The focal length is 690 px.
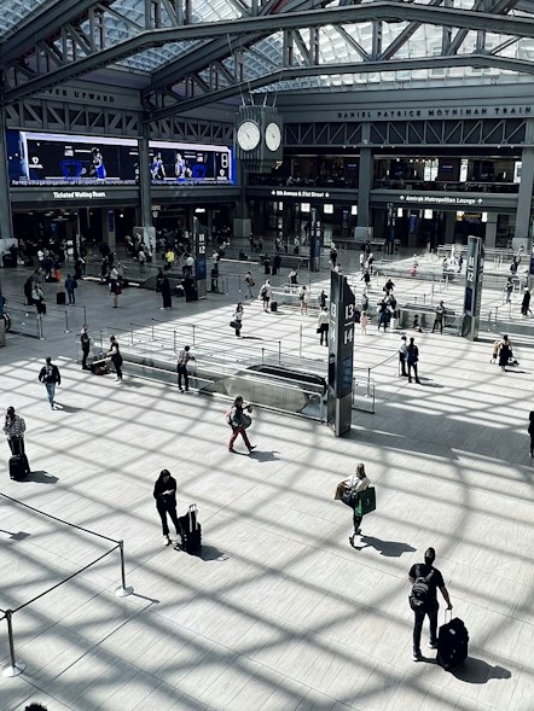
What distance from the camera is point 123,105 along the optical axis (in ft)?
145

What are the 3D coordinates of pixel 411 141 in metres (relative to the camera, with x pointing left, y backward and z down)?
(-10.82, -49.74, -15.96)

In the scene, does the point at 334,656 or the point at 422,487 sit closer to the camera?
the point at 334,656

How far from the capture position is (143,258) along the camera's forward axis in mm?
41582

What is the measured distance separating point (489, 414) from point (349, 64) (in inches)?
765

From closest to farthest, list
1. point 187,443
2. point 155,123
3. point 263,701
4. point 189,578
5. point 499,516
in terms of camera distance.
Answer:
point 263,701 < point 189,578 < point 499,516 < point 187,443 < point 155,123

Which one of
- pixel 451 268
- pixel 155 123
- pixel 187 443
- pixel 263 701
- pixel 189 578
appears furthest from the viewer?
pixel 155 123

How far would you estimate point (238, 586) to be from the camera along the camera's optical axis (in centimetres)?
970

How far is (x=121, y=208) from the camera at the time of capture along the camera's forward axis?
49133 millimetres

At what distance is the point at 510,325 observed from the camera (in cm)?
2783

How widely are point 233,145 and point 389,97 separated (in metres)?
14.2

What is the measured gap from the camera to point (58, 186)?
41143 millimetres

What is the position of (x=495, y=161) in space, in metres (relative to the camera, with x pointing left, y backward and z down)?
(-16.54, -47.82, -14.06)

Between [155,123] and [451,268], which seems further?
[155,123]

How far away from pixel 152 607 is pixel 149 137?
1649 inches

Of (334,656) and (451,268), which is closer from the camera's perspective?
(334,656)

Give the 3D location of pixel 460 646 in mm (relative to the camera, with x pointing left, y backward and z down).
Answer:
(-2222, -7882, 3271)

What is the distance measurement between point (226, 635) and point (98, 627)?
63.3 inches

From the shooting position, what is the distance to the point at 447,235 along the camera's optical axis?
2200 inches

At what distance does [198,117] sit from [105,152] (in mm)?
11459

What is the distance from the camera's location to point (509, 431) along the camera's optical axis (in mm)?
15912

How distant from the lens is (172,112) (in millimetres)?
45540

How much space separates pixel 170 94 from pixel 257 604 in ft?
143
